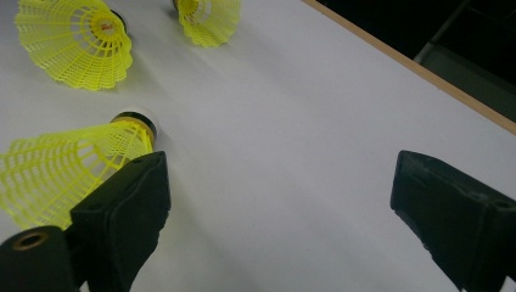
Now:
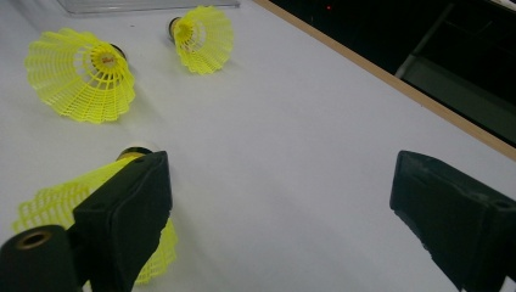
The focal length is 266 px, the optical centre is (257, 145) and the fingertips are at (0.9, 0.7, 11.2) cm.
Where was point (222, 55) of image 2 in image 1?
[227, 28]
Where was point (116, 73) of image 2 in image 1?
[115, 41]
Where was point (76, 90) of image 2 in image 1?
[72, 56]
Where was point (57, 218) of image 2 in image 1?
[44, 181]
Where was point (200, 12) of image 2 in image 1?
out of view
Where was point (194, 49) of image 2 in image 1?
[199, 21]
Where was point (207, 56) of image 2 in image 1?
[212, 29]
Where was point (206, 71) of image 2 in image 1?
[210, 44]
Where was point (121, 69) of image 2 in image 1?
[120, 37]
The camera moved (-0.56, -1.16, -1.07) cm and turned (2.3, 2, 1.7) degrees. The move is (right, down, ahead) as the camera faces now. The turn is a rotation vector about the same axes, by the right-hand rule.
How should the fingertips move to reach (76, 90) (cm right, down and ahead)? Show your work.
Match in image 1: (72, 56)
Lens distortion: small
Corrected for the turn = (72, 56) rotated by (-2.3, -2, -1.7) degrees = (58, 71)
Shift in y = 71 − 90 = -19 px
Pixels from centre = 71 − 145 = -74 px
Depth = (focal length × move down − pixels from centre × move ahead) ÷ shift = (266 × (-1.16) − (-74) × (-1.07)) ÷ (-19) = (-308.56 − 79.18) ÷ (-19) = -387.74 ÷ (-19) = 20.4 cm
Right of the camera ≈ -14.1 cm
Down from the camera ≈ -4.3 cm
From the fingertips = (right, down, depth) − fingertips = (-14.1, -4.3, 20.4) − (0.9, 0.7, 11.2) = (-15.0, -5.0, 9.2) cm
Between the fingers? no
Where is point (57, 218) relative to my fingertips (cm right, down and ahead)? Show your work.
Match in image 1: (44, 181)
Lens distortion: small
Corrected for the turn = (44, 181) rotated by (-2.3, -2, -1.7) degrees = (28, 200)
Shift in x = 28 − 57 = -29 px
Pixels from centre = 28 − 257 = -229 px
Depth = (focal length × move right − pixels from centre × move ahead) ÷ shift = (266 × (-0.56) − (-229) × (-1.07)) ÷ (-29) = (-148.96 − 245.03) ÷ (-29) = -393.99 ÷ (-29) = 13.6 cm
Right of the camera ≈ -10.4 cm
Down from the camera ≈ 3.8 cm
From the fingertips = (right, down, depth) − fingertips = (-10.4, 3.8, 13.6) − (0.9, 0.7, 11.2) = (-11.3, 3.1, 2.4) cm
Between the fingers? no
